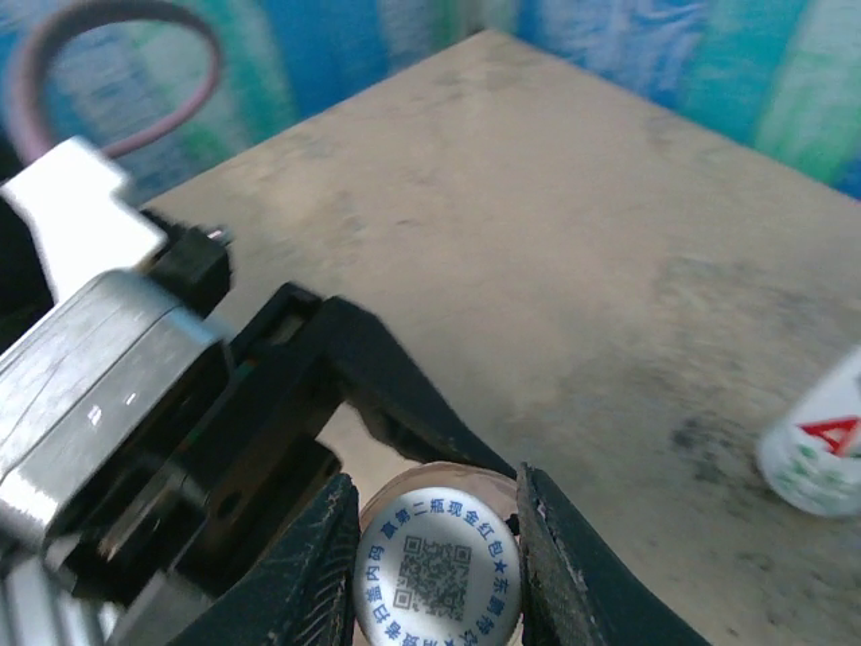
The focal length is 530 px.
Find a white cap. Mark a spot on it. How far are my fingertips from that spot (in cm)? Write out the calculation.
Where the fingertips would meet: at (438, 499), depth ≈ 9.6 cm
White cap: at (437, 559), depth ≈ 9.0 cm
Ahead = object depth - fingertip depth = 9.0 - 9.6 = -0.6 cm
Right of the fingertips ≈ 0.0 cm
Down from the fingertips ≈ 0.8 cm
Straight-line distance = sqrt(ahead^2 + right^2 + down^2) = sqrt((-0.6)^2 + 0.0^2 + 0.8^2) = 1.0 cm
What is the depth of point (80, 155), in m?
0.103
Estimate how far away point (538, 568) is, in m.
0.081
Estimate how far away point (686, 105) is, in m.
0.613
